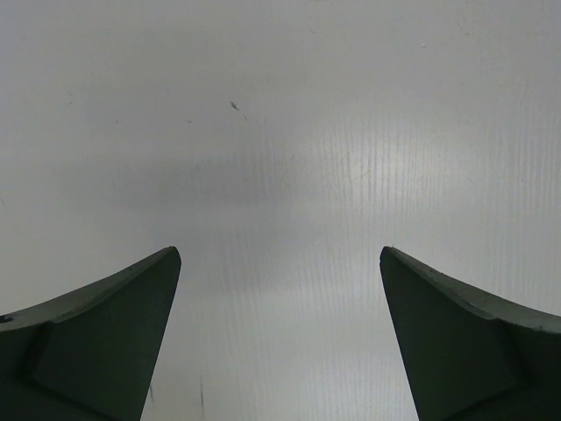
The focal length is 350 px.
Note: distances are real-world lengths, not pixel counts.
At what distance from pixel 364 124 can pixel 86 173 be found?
203 mm

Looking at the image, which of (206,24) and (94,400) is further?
(206,24)

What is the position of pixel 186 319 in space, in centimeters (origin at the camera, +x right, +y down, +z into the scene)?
(-6.7, 7.7, 26.8)

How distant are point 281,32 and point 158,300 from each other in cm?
19.2

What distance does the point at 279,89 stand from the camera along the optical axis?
232 mm

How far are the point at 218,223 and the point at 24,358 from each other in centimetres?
19.1

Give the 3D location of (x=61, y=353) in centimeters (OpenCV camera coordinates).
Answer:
(-4.4, 2.8, 7.2)

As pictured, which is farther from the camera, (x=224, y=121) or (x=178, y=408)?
(x=178, y=408)

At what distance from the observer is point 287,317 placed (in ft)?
0.87

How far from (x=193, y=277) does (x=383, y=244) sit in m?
0.15

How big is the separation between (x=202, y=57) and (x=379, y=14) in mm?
123

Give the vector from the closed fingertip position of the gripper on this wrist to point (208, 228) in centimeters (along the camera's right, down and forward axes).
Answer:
(-4.5, -1.2, 10.3)

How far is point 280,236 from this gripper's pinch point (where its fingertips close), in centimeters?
10.4

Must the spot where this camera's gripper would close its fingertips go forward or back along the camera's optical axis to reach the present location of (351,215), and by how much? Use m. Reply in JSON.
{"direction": "forward", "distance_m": 0.098}

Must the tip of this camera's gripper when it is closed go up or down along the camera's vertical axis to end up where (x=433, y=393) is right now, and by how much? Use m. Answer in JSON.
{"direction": "down", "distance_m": 0.032}

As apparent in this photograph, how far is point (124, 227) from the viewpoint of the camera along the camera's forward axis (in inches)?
10.02

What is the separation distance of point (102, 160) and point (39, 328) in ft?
0.67

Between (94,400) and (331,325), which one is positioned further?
(331,325)

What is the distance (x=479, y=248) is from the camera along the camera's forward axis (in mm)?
249

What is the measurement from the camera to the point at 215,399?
0.28 meters

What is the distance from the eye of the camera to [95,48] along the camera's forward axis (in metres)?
0.23

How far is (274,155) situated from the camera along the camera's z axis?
0.24m

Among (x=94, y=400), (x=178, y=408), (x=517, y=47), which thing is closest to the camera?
(x=94, y=400)

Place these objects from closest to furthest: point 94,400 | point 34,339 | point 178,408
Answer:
point 34,339
point 94,400
point 178,408

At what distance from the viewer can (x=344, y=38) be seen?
224 millimetres

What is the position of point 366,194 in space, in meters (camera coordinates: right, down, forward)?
(0.070, -0.020, 0.244)

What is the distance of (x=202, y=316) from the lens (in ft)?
0.88
